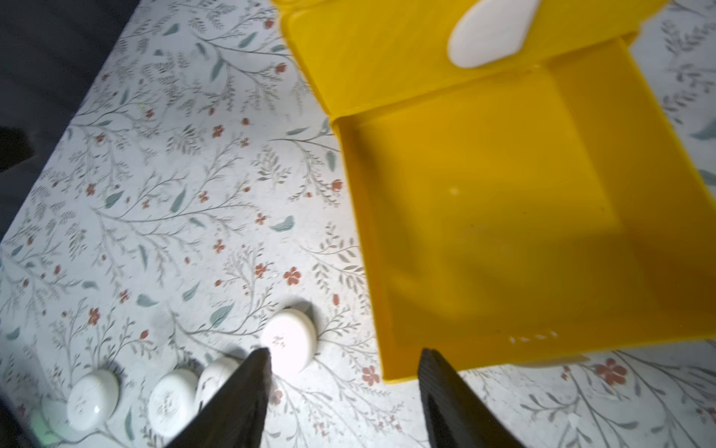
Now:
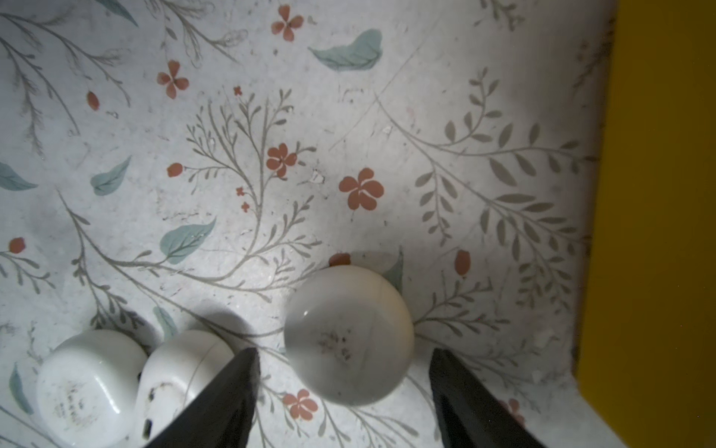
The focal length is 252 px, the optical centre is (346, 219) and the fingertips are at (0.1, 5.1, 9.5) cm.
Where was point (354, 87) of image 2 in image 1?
[286, 236]
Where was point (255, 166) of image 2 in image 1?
[250, 275]
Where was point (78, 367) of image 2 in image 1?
[170, 384]
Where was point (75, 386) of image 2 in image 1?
[169, 393]
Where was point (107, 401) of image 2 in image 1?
[182, 400]
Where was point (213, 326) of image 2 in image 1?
[231, 356]
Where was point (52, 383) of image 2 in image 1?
[157, 395]
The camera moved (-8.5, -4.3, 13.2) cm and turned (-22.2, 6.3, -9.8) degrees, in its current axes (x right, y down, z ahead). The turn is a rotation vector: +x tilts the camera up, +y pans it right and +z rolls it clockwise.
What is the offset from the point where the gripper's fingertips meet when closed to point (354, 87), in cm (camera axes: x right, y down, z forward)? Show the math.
Same point in image 1: (286, 236)
Lens distortion: small
With the camera's turn undone = (286, 236) rotated by (22.2, -6.3, 9.8) degrees = (258, 120)
Parallax in x = 258 − 354 = -96 px
Pixels from centre = 258 − 346 = -88 px
Depth = (focal length × move right − pixels from centre × move ahead) ÷ parallax = (252 × (-8.5) − (-88) × 13.2) ÷ (-96) = (-2142 − (-1161.6)) ÷ (-96) = -980.4 ÷ (-96) = 10.2 cm
Right of the camera ≈ 0.3 cm
Down from the camera ≈ -5.0 cm
From the fingertips = (right, down, depth) − fingertips = (0.3, -5.0, 10.2) − (0.1, 5.1, 9.5) = (0.2, -10.1, 0.7) cm
Between the fingers? no
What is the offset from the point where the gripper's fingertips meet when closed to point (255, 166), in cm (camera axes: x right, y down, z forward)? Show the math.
Same point in image 1: (250, 275)
Lens distortion: small
With the camera's turn undone = (250, 275) rotated by (22.2, -6.3, 9.8) degrees = (216, 156)
Parallax in x = 216 − 255 = -39 px
Pixels from centre = 216 − 346 = -130 px
Depth = (focal length × move right − pixels from centre × move ahead) ÷ parallax = (252 × (-8.5) − (-130) × 13.2) ÷ (-39) = (-2142 − (-1716)) ÷ (-39) = -426 ÷ (-39) = 10.9 cm
Right of the camera ≈ -3.9 cm
Down from the camera ≈ -2.1 cm
From the fingertips = (right, down, depth) − fingertips = (-3.9, -2.1, 10.9) − (0.1, 5.1, 9.5) = (-4.0, -7.2, 1.4) cm
Between the fingers? no
